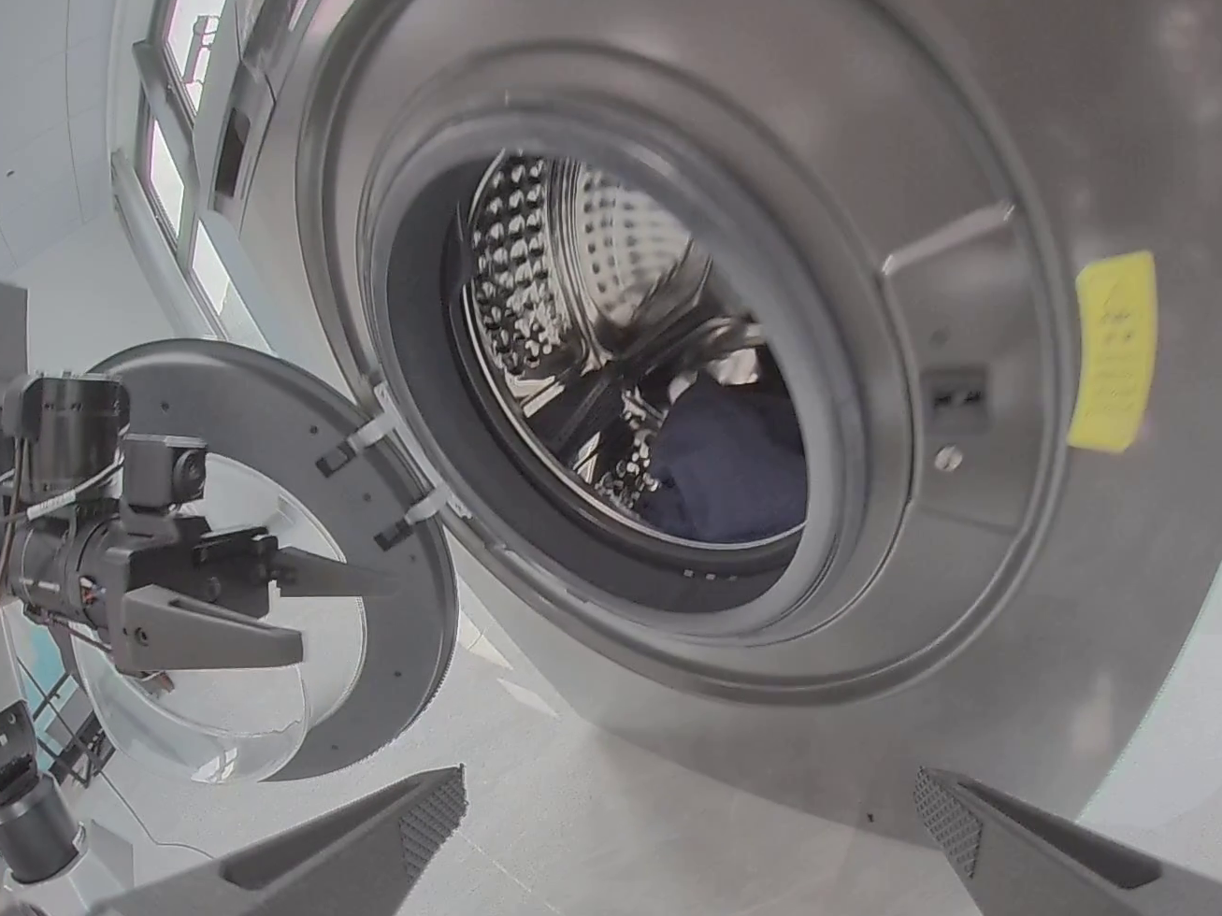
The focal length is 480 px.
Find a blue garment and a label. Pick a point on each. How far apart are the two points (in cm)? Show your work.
Blue garment: at (728, 463), depth ≈ 36.1 cm
Label: at (1097, 427), depth ≈ 10.8 cm
Gap across the image ≈ 8.2 cm
Depth gap = 36.1 - 10.8 = 25.3 cm
Distance = √(gap across the image² + depth gap²) = √(8.2² + 25.3²) = 26.6 cm
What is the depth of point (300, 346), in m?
0.346
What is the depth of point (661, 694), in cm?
42.0
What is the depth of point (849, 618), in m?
0.228
